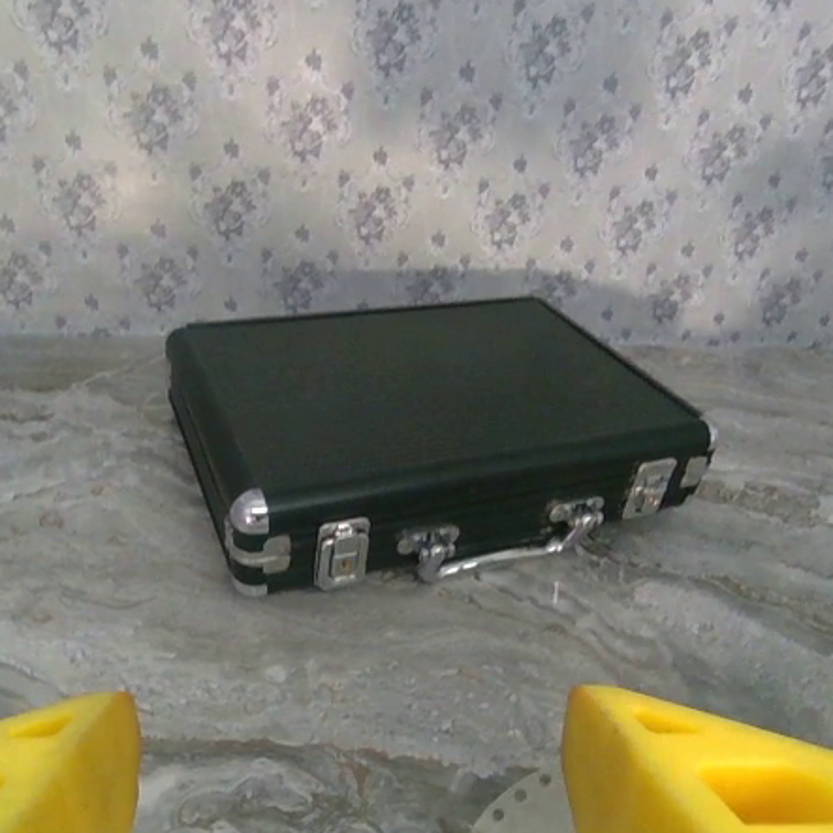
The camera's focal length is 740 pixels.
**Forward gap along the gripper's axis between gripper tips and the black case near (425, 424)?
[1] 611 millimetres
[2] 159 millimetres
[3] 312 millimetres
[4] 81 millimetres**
3

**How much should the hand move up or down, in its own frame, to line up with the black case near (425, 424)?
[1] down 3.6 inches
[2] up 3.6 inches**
1

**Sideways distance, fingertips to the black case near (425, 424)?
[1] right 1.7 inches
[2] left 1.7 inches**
1

